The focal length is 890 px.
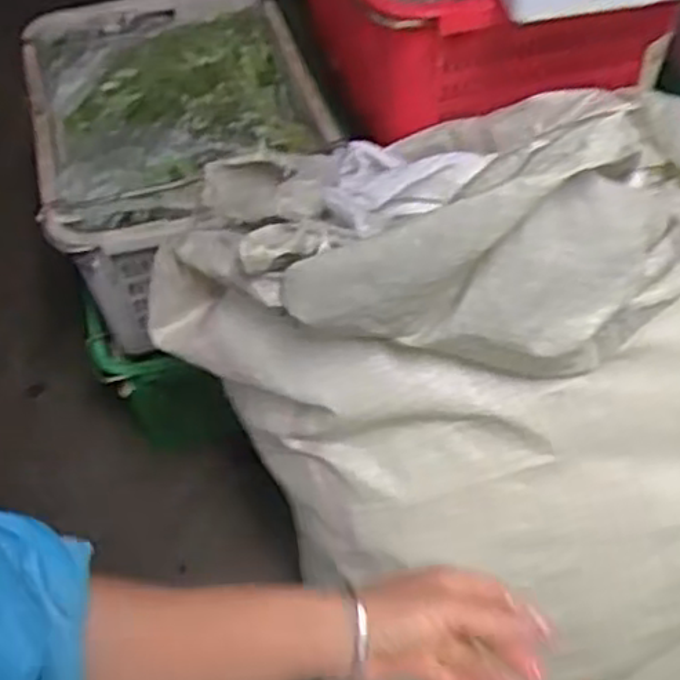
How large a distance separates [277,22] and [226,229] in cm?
60.4

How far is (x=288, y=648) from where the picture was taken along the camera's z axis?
48.1 cm

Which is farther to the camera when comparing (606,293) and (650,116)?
(650,116)

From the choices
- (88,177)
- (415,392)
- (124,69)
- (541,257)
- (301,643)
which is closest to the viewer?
(301,643)

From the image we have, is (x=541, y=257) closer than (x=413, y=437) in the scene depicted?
Yes

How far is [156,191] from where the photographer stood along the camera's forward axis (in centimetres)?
119.4

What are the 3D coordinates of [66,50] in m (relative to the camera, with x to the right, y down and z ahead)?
(-0.426, -0.452, 1.388)

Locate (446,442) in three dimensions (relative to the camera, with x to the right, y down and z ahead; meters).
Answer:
(0.110, 0.105, 0.923)

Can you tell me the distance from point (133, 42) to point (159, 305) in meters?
0.611

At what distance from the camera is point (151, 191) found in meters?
1.190

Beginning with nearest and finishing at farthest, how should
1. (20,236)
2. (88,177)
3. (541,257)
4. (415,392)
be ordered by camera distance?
(541,257) < (415,392) < (88,177) < (20,236)

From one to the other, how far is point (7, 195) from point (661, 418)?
1555 millimetres

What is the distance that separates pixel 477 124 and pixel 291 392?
0.400 meters

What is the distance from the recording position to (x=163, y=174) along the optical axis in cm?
122.1

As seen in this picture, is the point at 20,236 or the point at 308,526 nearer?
the point at 308,526

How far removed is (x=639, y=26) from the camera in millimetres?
1036

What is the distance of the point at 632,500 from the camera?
3.162 ft

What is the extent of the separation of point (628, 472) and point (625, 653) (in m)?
0.279

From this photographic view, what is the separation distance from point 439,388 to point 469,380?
3.1 centimetres

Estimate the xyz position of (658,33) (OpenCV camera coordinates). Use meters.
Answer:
(0.380, -0.365, 1.071)

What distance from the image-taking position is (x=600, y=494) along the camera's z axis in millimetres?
952

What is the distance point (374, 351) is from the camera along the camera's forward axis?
0.887m

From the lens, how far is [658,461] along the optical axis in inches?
37.96
